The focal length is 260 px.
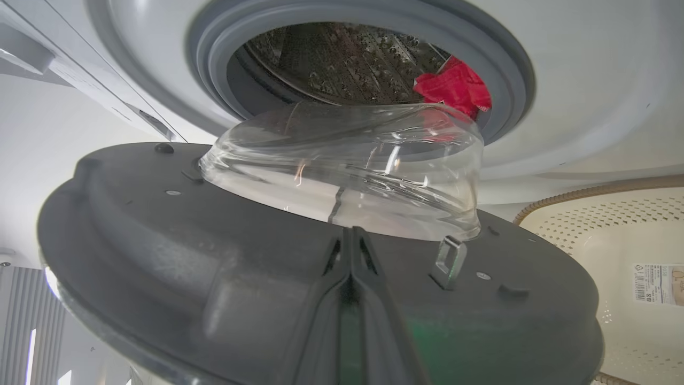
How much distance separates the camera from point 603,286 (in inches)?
15.24

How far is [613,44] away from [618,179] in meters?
0.28

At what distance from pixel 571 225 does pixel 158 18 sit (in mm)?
558

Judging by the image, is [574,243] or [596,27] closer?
[596,27]

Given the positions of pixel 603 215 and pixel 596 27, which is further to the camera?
pixel 603 215

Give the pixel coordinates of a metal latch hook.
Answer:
[449,259]

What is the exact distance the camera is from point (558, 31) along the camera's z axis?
0.14 m

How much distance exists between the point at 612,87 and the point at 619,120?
5.6 cm

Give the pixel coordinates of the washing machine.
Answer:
[561,81]

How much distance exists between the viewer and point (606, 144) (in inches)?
9.87

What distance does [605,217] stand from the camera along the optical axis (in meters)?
0.37

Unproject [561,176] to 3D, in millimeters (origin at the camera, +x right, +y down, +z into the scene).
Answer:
(315, -20, 361)

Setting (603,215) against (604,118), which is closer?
(604,118)

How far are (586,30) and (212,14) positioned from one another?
0.23m

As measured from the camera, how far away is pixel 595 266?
0.39 m

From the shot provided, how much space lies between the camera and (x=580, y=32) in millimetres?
137

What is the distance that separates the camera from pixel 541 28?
5.52 inches

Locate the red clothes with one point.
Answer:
[453, 88]

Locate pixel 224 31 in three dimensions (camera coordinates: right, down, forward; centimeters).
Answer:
(-8.6, -11.8, 19.2)

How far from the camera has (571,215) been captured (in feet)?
1.23
